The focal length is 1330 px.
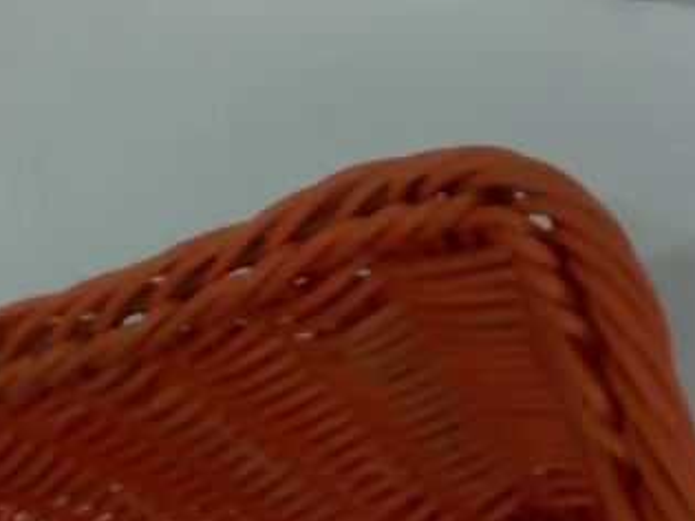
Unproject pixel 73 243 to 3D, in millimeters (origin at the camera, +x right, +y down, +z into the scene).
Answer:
(-82, -5, 407)

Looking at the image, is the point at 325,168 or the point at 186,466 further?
the point at 325,168

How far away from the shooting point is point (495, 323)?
0.805ft

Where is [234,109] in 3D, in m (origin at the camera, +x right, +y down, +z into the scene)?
(-0.033, -0.044, 0.396)

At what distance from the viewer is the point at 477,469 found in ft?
0.909

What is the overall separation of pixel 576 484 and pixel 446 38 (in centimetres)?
14.2

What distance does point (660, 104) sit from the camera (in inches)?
12.61

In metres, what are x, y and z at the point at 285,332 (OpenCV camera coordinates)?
(-0.012, 0.014, 0.256)

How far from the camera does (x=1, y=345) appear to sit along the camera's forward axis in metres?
0.281

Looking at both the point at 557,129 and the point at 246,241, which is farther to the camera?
the point at 557,129

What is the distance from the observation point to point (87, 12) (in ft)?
1.490

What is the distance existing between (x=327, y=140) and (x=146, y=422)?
12.0 cm

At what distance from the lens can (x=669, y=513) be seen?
20.9 centimetres

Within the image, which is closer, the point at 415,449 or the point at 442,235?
the point at 442,235

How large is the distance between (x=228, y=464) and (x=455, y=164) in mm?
91

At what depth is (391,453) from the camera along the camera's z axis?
27.9cm

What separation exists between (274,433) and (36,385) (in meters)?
0.049

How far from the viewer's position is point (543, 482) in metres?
0.275

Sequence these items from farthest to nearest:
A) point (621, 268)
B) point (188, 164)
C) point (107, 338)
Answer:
1. point (188, 164)
2. point (107, 338)
3. point (621, 268)

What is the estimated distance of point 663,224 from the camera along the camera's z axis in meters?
0.306

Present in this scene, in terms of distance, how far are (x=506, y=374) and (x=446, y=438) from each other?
0.99 inches

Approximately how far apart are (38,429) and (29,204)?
15.6 centimetres

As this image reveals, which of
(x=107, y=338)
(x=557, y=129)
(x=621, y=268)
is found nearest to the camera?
(x=621, y=268)
